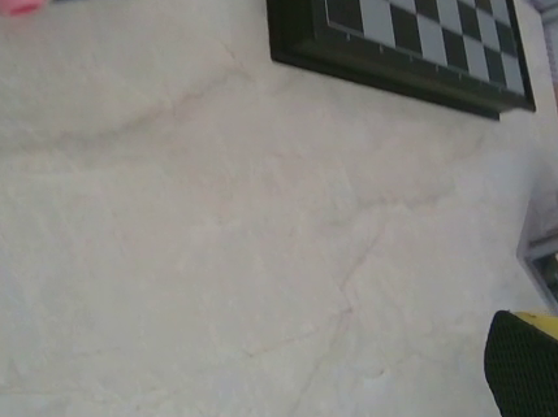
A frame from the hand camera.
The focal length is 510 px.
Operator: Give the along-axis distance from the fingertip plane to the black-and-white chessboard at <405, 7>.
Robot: approx. 0.37 metres
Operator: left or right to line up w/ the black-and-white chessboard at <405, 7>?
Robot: right
